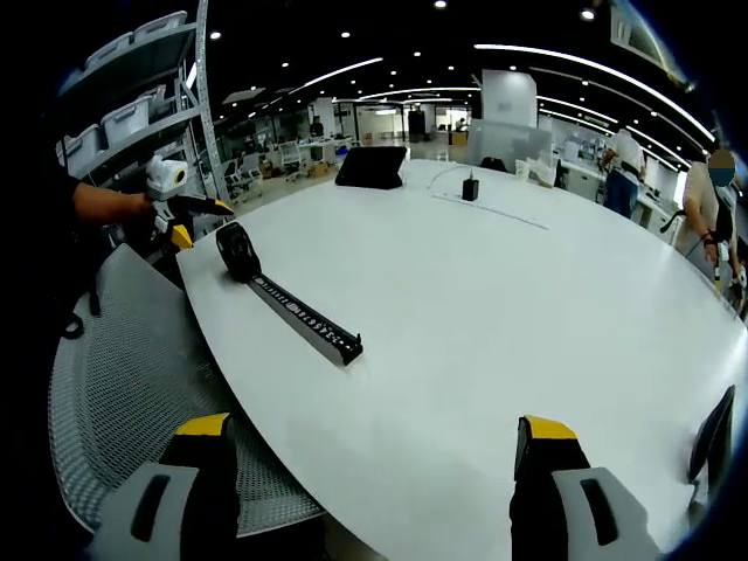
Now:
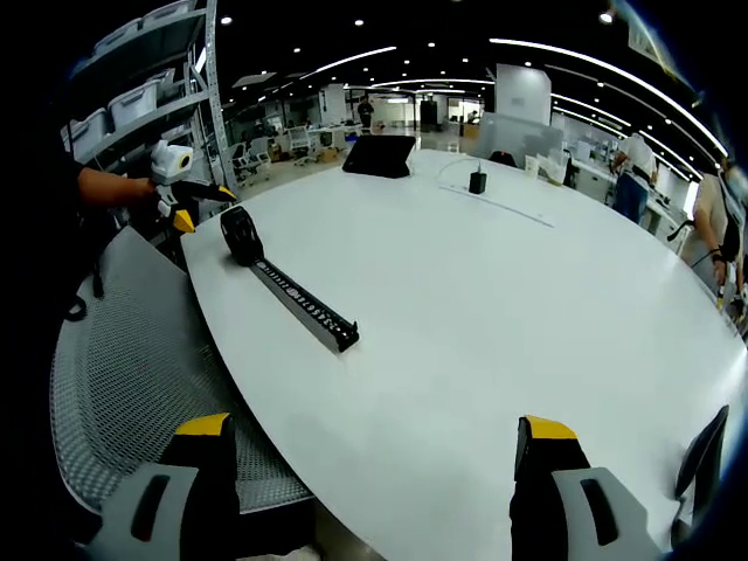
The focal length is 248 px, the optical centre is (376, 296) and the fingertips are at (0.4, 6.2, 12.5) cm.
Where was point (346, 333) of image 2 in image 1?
[350, 346]
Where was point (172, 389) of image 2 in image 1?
[173, 408]
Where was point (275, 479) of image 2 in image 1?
[281, 498]
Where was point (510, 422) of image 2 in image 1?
[511, 423]
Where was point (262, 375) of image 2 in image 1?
[264, 390]
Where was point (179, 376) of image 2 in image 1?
[180, 395]
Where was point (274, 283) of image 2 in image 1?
[272, 298]
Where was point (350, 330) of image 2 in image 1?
[353, 342]
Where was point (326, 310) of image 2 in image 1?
[328, 323]
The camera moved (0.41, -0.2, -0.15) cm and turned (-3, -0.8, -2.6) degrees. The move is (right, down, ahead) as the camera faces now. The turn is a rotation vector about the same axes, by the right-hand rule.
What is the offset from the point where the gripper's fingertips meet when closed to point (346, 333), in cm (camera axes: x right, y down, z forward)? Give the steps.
Match in image 1: (350, 346)
Lens distortion: small
With the camera's turn undone = (350, 346) rotated by (3, 0.8, 2.6) degrees = (352, 331)
Disparity in x = 352 - 346 = 6 px, too small to triangulate
Estimated depth ≈ 22.3 cm
Right of the camera = (x - centre x) × depth / focal length = (346 - 376) × 22.3 / 248 = -2.7 cm
Down from the camera = (y - centre y) × depth / focal length = (333 - 296) × 22.3 / 248 = 3.3 cm
Offset = (right, down, depth) - fingertips = (-2.7, 3.3, 22.3) - (0.4, 6.2, 12.5) = (-3.1, -2.9, 9.8) cm
Would closing now pinch that exact spot? no
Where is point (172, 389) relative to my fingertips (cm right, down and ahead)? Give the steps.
Match in image 1: (173, 408)
Lens distortion: too large to triangulate
Estimated depth ≈ 14.5 cm
Right of the camera ≈ -17.2 cm
Down from the camera ≈ 7.9 cm
Offset = (right, down, depth) - fingertips = (-17.2, 7.9, 14.5) - (0.4, 6.2, 12.5) = (-17.6, 1.7, 2.0) cm
Would closing now pinch that exact spot? no
